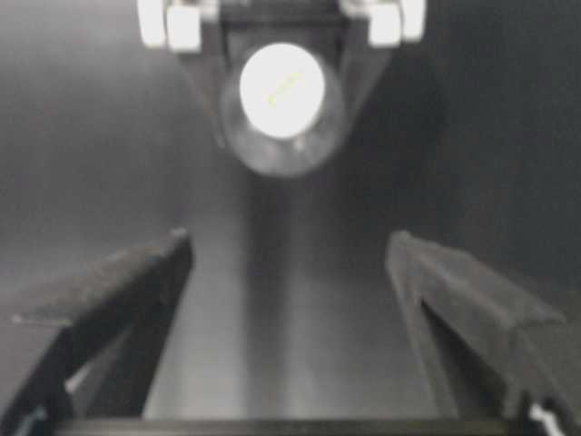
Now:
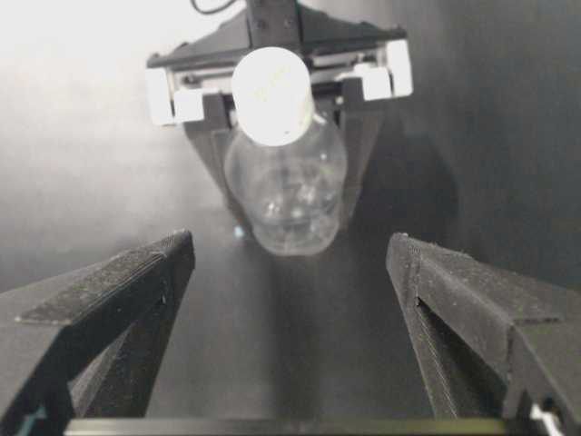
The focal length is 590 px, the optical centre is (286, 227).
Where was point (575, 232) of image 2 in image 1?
[555, 175]
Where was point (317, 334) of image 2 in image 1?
[297, 254]
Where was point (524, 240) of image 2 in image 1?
[506, 178]
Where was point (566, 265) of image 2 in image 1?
[541, 207]
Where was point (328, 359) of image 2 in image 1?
[305, 278]
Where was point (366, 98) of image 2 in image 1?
[372, 44]
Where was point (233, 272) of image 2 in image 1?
[218, 187]
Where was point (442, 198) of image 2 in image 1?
[433, 129]
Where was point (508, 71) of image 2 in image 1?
out of view
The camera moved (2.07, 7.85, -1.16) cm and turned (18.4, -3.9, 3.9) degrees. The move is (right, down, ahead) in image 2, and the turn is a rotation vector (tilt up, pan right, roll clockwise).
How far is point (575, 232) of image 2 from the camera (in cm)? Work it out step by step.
Same point in image 1: (555, 175)
Lens distortion: small
Without the rotation = (555, 175) rotated by (-18.4, 3.9, -3.9) degrees = (613, 348)
Disparity in y = 348 - 232 = 116 px
Pixels from centre = 348 - 227 = 121 px
Depth = (focal length · move down - pixels from centre · move ahead) / disparity = (590 · 7.85 - 121 · (-1.16)) / 116 = (4631.5 - (-140.36)) / 116 = 4771.86 / 116 = 41.1 cm
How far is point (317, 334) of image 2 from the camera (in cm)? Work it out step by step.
Same point in image 1: (297, 254)
Lens distortion: small
Without the rotation = (297, 254) rotated by (-18.4, 3.9, -3.9) degrees = (349, 452)
Disparity in y = 452 - 334 = 118 px
Pixels from centre = 452 - 227 = 225 px
Depth = (focal length · move down - pixels from centre · move ahead) / disparity = (590 · 7.85 - 225 · (-1.16)) / 118 = (4631.5 - (-261)) / 118 = 4892.5 / 118 = 41.5 cm
